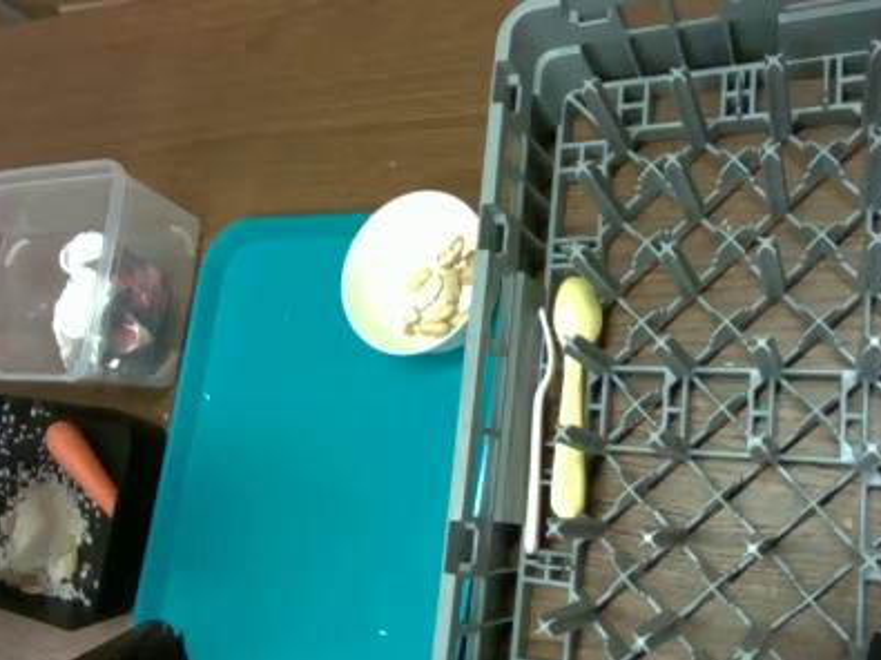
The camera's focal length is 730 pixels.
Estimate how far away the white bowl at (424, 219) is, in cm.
52.8
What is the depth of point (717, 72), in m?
0.476
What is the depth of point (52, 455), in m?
0.654
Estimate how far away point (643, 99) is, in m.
0.495
